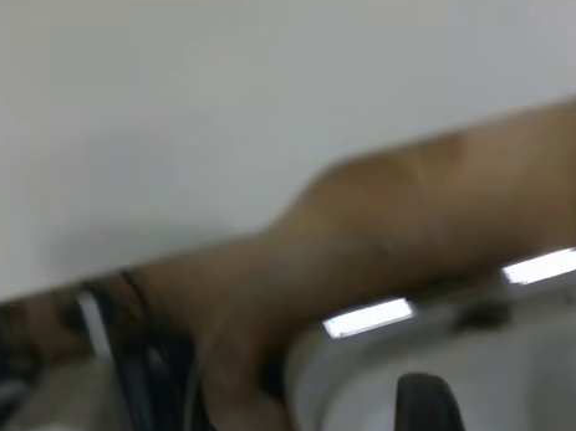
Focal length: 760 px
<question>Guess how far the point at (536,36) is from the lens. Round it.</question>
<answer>approx. 42 cm</answer>
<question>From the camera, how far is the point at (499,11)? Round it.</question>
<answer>approx. 42 cm</answer>
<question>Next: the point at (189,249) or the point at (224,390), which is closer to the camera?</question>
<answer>the point at (189,249)</answer>
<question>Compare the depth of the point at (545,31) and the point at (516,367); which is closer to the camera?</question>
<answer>the point at (545,31)</answer>
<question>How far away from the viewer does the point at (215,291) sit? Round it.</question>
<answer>approx. 92 cm</answer>
